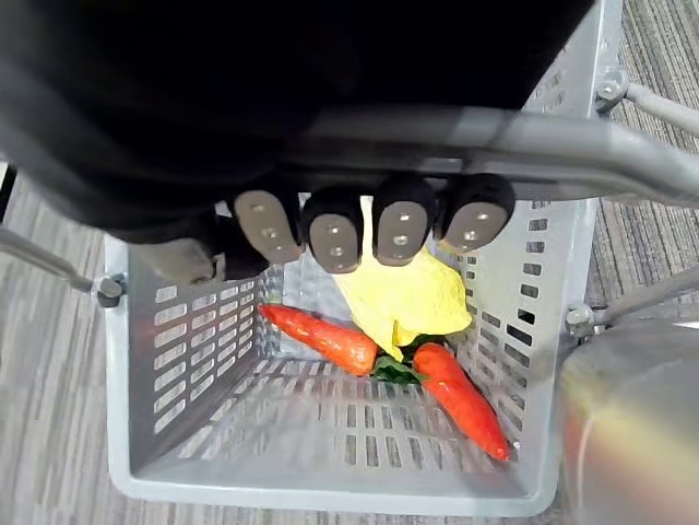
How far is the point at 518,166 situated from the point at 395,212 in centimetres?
2.7

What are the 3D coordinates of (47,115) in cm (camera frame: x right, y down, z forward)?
(-4.0, -2.2, 4.4)

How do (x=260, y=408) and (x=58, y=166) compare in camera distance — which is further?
(x=260, y=408)

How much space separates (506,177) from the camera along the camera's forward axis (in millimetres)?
75

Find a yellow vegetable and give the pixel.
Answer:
(401, 296)

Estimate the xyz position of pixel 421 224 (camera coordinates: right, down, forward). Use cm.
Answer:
(2.0, -1.3, 8.3)

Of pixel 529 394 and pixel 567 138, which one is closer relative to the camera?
pixel 567 138

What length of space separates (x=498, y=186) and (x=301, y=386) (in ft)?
0.937

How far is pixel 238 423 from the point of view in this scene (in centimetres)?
26.2

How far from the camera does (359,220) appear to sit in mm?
88

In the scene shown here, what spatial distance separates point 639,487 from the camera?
3.76 inches

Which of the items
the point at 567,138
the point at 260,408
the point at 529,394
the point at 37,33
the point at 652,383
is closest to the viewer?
the point at 37,33

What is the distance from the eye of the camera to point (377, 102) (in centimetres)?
6.0

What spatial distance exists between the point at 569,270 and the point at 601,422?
0.273 feet

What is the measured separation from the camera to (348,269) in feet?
0.336

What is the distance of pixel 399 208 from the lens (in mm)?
78

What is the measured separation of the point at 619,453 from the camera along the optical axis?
102 millimetres

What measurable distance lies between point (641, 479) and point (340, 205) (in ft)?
0.389
